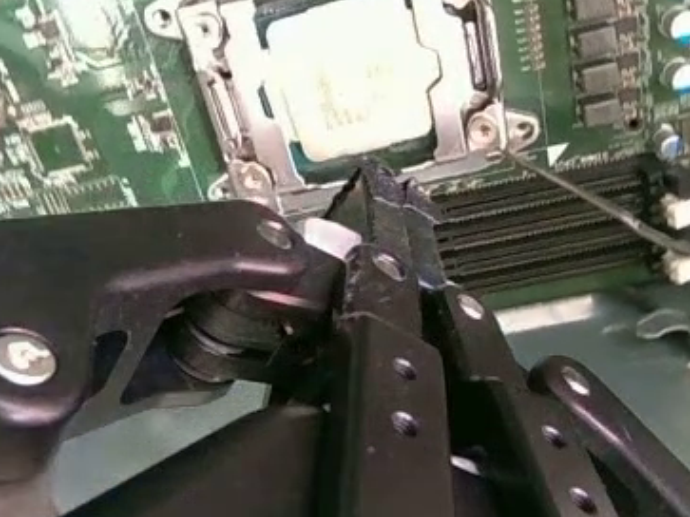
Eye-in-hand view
Q: please estimate depth for the spot at <48, 343>
Give it in centimeters.
A: 7.1 cm
Q: Depth estimate for the spot at <561, 474>, please. Give it in centimeters.
A: 8.6 cm
Q: Please compare the spot at <388, 208> and the spot at <573, 172> and say which is nearer to the camera.
A: the spot at <388, 208>
Q: How far from the camera would you say the spot at <369, 375> is? Give it in centimeters.
A: 8.7 cm
Q: Give me the depth of the spot at <502, 137>. Give it in centimeters.
A: 22.2 cm
Q: The spot at <542, 65> is how far from the camera? Give it in centimeters.
A: 21.5 cm
